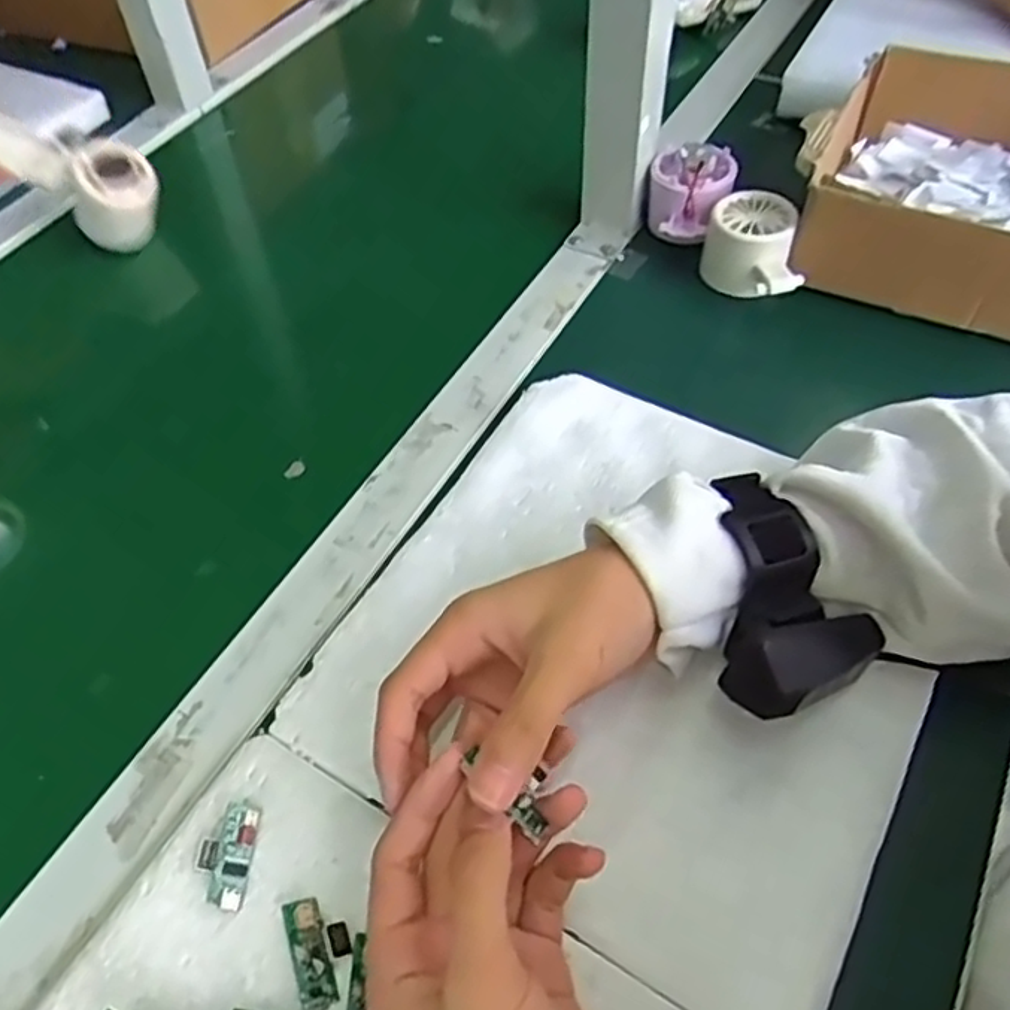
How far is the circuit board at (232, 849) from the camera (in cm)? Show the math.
Opposite edges: (244, 799), (221, 911)
Physical size ≈ 4.7 cm
Size in the image = √((244 - 221)² + (911 - 799)²) = 114 px
Focal length ≈ 830 px
Distance = focal length × physical size / size in the image = 830 × 4.7 / 114 = 34.2 cm
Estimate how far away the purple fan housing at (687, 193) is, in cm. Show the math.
Opposite edges: (694, 142), (694, 244)
Physical size ≈ 7.1 cm
Size in the image = 244 - 142 = 102 px
Distance = focal length × physical size / size in the image = 830 × 7.1 / 102 = 57.8 cm
